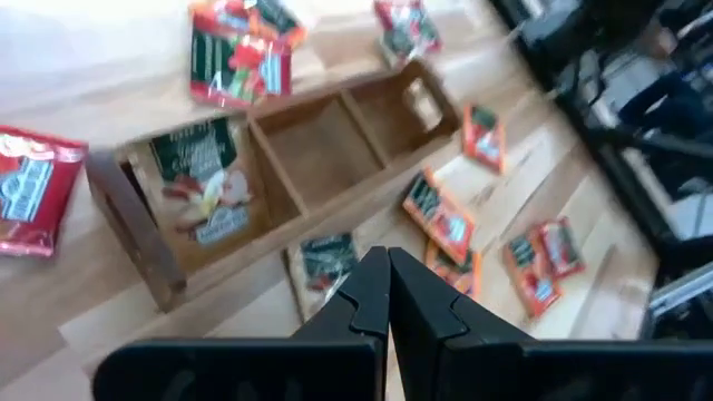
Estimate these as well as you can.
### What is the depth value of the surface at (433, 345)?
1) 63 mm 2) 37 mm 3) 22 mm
1

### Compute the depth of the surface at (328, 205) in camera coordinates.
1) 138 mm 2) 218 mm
2

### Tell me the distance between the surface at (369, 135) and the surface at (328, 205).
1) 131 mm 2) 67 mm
2

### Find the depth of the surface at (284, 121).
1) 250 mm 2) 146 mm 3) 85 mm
1

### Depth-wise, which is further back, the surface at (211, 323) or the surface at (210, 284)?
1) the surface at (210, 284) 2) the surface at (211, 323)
2

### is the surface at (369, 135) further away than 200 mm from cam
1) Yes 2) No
1

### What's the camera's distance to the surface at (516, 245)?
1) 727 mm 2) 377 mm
2

